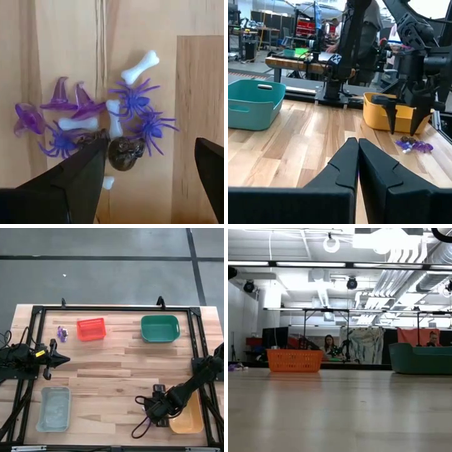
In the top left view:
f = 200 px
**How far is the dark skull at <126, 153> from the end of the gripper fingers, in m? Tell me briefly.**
Measured at the fingertips, my distance to the dark skull at <126, 153> is 0.024 m.

